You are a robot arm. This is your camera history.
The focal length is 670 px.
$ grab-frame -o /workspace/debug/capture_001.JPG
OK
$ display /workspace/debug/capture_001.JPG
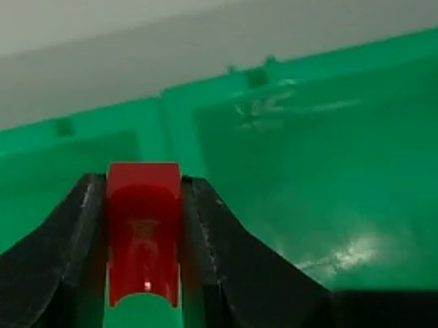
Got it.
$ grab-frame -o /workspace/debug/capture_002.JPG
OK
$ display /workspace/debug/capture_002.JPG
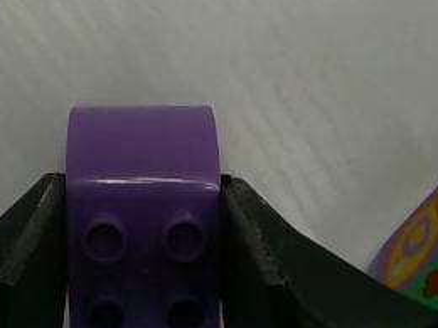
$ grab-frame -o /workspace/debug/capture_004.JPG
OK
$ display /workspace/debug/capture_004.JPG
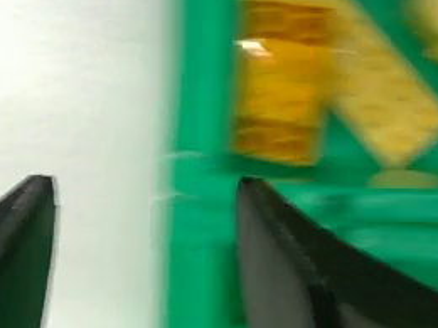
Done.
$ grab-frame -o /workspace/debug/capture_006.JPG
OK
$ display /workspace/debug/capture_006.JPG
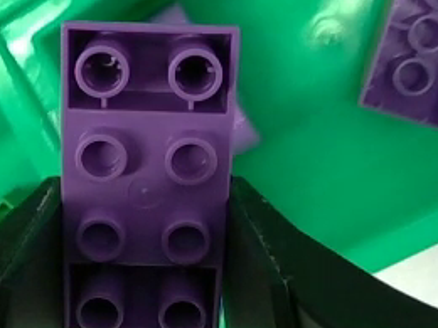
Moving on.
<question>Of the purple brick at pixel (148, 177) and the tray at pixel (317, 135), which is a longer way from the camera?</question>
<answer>It's the tray.</answer>
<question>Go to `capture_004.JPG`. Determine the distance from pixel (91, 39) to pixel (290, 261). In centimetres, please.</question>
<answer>Roughly 20.3 cm in a straight line.</answer>
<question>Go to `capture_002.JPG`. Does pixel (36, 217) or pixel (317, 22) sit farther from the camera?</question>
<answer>My answer is pixel (317, 22).</answer>
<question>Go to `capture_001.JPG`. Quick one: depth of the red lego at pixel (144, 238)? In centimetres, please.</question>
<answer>I'd say 13.1 cm.</answer>
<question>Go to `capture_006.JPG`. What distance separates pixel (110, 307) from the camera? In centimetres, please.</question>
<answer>I'd say 13.4 cm.</answer>
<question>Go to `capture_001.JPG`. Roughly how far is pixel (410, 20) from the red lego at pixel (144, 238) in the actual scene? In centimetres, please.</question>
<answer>About 23.0 cm apart.</answer>
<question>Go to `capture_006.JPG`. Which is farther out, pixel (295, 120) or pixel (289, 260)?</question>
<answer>Pixel (295, 120) lies farther out.</answer>
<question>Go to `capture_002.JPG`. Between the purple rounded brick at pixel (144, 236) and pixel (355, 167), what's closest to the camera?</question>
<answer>The purple rounded brick at pixel (144, 236) is closest.</answer>
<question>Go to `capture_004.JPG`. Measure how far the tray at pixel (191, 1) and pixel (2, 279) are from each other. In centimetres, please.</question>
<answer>The distance is about 15.8 cm.</answer>
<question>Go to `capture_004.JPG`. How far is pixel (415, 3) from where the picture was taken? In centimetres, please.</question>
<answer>Depth: 25.7 cm.</answer>
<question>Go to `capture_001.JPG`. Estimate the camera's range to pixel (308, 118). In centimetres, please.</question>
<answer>The camera is 31.1 cm from pixel (308, 118).</answer>
